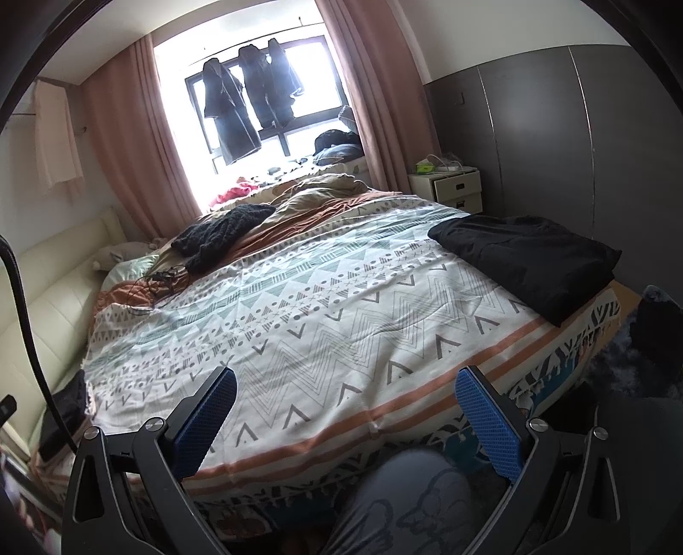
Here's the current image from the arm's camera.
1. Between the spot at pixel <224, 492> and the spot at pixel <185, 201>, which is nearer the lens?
The spot at pixel <224, 492> is closest.
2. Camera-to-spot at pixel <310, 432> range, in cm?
The camera is 29.7 cm from the spot at pixel <310, 432>.
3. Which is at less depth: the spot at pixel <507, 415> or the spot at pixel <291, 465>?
I'd say the spot at pixel <507, 415>.
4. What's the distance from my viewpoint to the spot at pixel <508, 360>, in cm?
Its depth is about 31.1 cm.
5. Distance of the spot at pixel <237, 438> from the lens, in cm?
30.8 cm from the camera.
